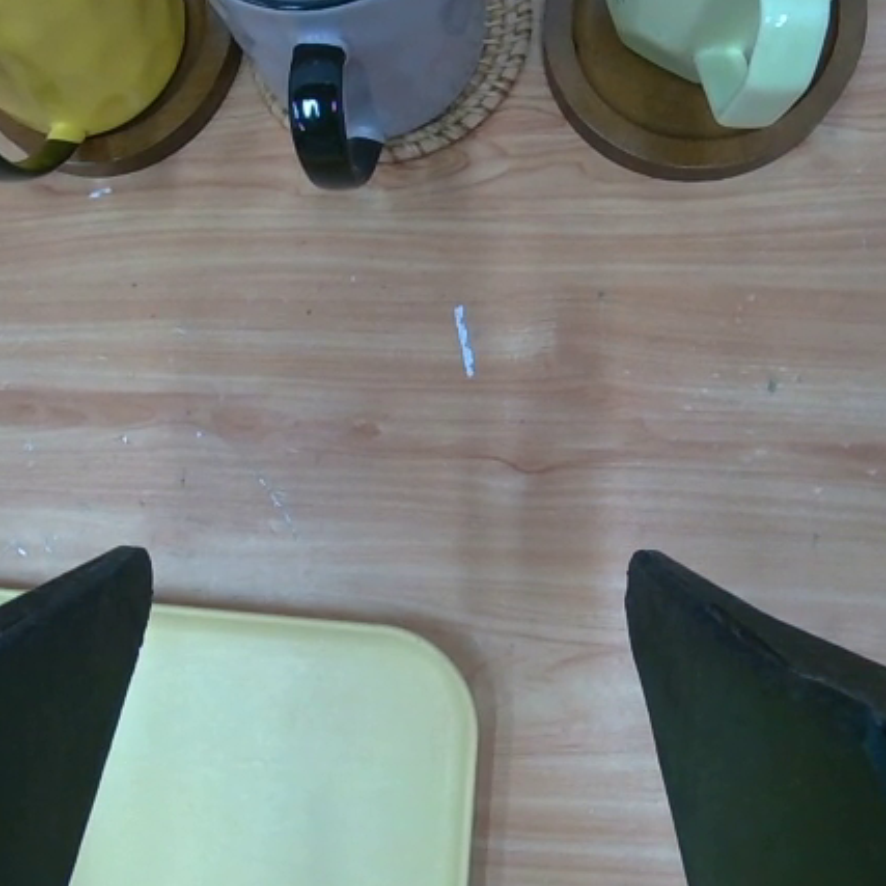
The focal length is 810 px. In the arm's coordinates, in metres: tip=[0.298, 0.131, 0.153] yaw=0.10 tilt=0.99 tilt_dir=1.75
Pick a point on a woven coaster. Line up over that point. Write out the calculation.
Woven coaster: pixel (511, 23)
Where the gripper would land: (450, 567)
Error right in the picture ≈ 0.025 m
Error up in the picture ≈ 0.199 m
Picture right, in the arm's axes = (cos(yaw), sin(yaw)) = (cos(0.10), sin(0.10)) = (0.995, 0.100)
Picture up, in the arm's axes = (-sin(yaw), cos(yaw)) = (-0.100, 0.995)
Move = error right × picture right + error up × picture up = 0.025 × (0.995, 0.100) + 0.199 × (-0.100, 0.995) = (0.005, 0.201) m
New position = tip + move = (0.298, 0.131) + (0.005, 0.201) = (0.303, 0.332) m
Distance to move = √(0.005² + 0.201²) = 0.201 m
Lined up before the move (within 0.02 m)? 0.201 ≥ 0.02, so no
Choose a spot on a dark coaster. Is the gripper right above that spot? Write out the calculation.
Dark coaster: pixel (648, 119)
Where the gripper would land: (450, 567)
Error right in the picture ≈ 0.072 m
Error up in the picture ≈ 0.155 m
Picture right, in the arm's axes = (cos(yaw), sin(yaw)) = (cos(0.10), sin(0.10)) = (0.995, 0.100)
Picture up, in the arm's axes = (-sin(yaw), cos(yaw)) = (-0.100, 0.995)
Move = error right × picture right + error up × picture up = 0.072 × (0.995, 0.100) + 0.155 × (-0.100, 0.995) = (0.056, 0.161) m
New position = tip + move = (0.298, 0.131) + (0.056, 0.161) = (0.354, 0.292) m
Distance to move = √(0.056² + 0.161²) = 0.170 m
Lined up (within 0.02 m)? 0.170 ≥ 0.02, so no
